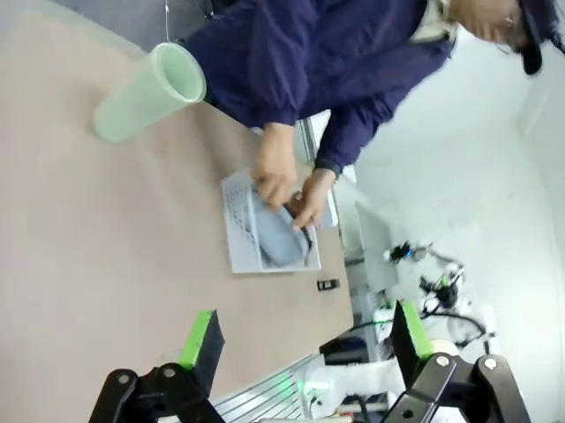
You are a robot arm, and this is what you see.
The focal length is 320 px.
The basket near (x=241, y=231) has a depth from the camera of 60.8 centimetres.
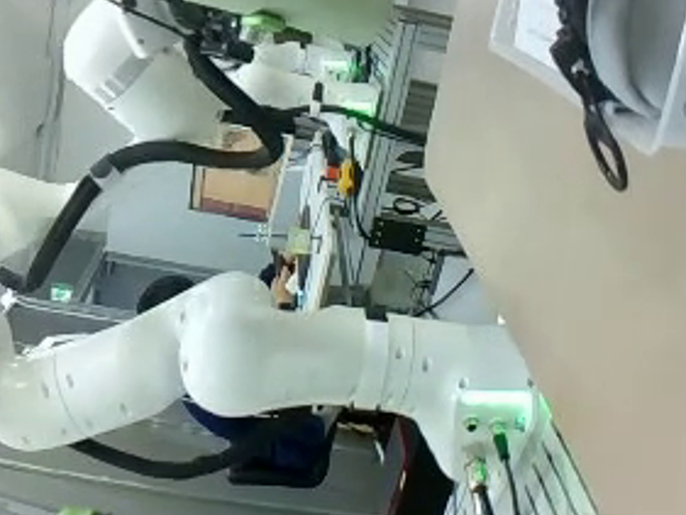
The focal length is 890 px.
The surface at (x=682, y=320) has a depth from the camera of 51.9 centimetres.
